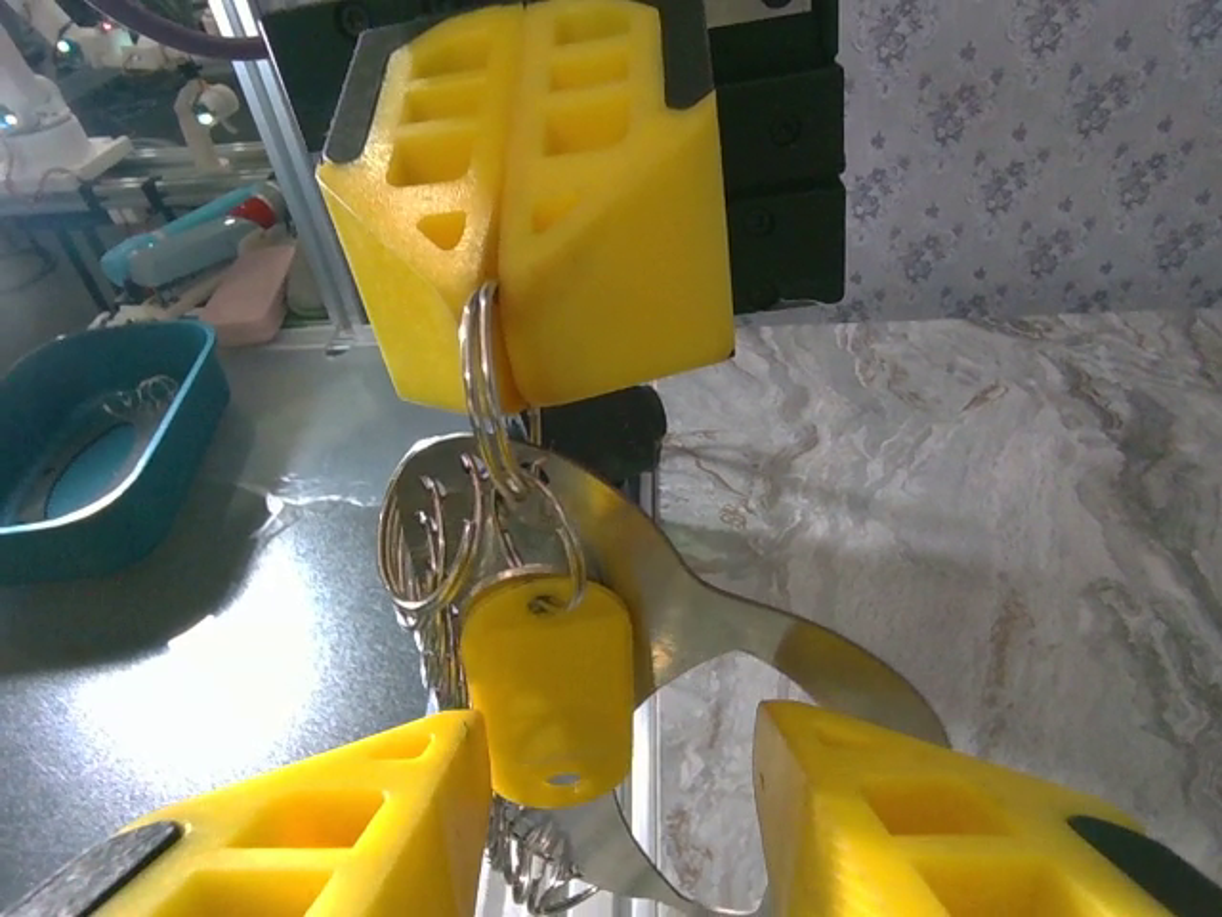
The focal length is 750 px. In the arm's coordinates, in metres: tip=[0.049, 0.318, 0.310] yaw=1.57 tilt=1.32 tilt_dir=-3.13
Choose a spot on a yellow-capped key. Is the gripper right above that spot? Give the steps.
Yellow-capped key: pixel (550, 690)
Going straight down, the gripper lands: below the image
Offset right in the image: about -0.010 m
Offset up in the image: about 0.009 m
Image right, in the arm's axes = (cos(yaw), sin(yaw)) = (cos(1.57), sin(1.57)) = (0.001, 1.000)
Image up, in the arm's axes = (-sin(yaw), cos(yaw)) = (-1.000, 0.001)
Move = offset right * image right + offset up * image up = -0.010 * (0.001, 1.000) + 0.009 * (-1.000, 0.001) = (-0.009, -0.010) m
Target = tip + move = (0.049, 0.318) + (-0.009, -0.010) = (0.040, 0.308) m
Distance to move = sqrt((-0.009)^2 + (-0.010)^2) = 0.013 m
Lined up (within 0.02 m)? 0.013 < 0.02, so yes
